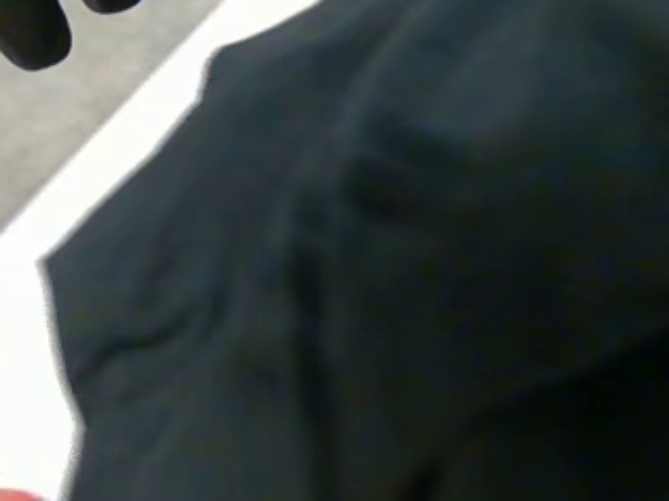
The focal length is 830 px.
Q: Tell me the distance between the camera and the point at [77, 22]. Answer in a sentence.
A: The z-distance from the camera to the point at [77, 22] is 0.742 m.
Q: Compute the depth of the point at [92, 136] in camera coordinates. Answer in a sentence.
A: From the lens, the point at [92, 136] is about 0.748 m away.
Q: Range to the point at [75, 201]? Answer in a sentence.
A: The depth of the point at [75, 201] is 0.587 m.
Q: Tell me which of the point at [115, 104] and the point at [41, 478] is more distant from the lens. Answer in a sentence.
A: Of the two, the point at [115, 104] and the point at [41, 478], the farther is the point at [115, 104].
Q: Quick one: the point at [43, 231] nearer the lens than the point at [45, 130]? Return a boolean.
A: true
Q: Length of the straight line joining the point at [77, 22] and the point at [43, 231]? Answer in a sentence.
A: Measured point to point, the point at [77, 22] and the point at [43, 231] are 0.249 m apart.
Q: Checking: how far is the point at [41, 478] from the point at [45, 130]? Answer in a sentence.
A: The point at [45, 130] lies at a distance from the point at [41, 478] of about 0.482 m.
